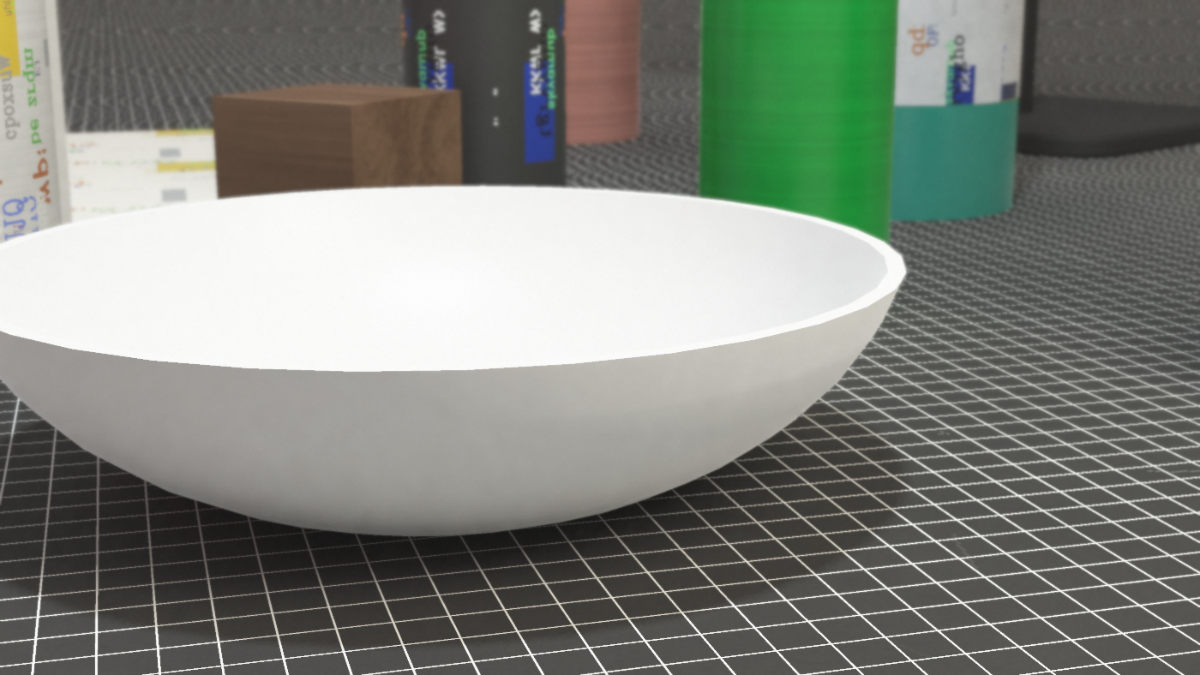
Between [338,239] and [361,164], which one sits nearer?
[338,239]

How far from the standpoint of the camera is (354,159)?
1.518 feet

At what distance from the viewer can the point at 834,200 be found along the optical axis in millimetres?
431

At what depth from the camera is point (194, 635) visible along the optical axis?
0.238m

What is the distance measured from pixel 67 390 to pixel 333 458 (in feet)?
0.138

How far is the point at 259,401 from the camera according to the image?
0.744 ft

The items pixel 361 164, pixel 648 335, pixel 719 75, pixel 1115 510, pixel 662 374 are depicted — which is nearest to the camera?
pixel 662 374

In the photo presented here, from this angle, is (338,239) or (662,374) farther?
(338,239)

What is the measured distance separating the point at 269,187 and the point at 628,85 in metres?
0.352

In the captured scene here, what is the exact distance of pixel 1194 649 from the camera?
23.3cm

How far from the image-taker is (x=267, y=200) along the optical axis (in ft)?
1.211

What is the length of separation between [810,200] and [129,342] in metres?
0.182

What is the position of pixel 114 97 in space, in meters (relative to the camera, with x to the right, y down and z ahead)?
(-0.299, -0.148, 1.030)

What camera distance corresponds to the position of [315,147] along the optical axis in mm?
468

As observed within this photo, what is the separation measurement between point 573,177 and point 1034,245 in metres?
0.215

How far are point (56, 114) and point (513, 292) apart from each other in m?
0.205

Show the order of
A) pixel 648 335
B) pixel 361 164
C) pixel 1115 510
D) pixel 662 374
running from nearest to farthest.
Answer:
pixel 662 374, pixel 1115 510, pixel 648 335, pixel 361 164

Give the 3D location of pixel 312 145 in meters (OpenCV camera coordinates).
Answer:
(-0.081, -0.054, 0.468)

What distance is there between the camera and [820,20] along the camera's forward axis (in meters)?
0.419

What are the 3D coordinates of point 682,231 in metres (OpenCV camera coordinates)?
(0.018, -0.023, 0.365)

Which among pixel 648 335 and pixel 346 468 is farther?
pixel 648 335

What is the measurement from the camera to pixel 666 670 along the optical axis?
8.92 inches

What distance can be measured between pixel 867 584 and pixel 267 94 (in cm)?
29.2
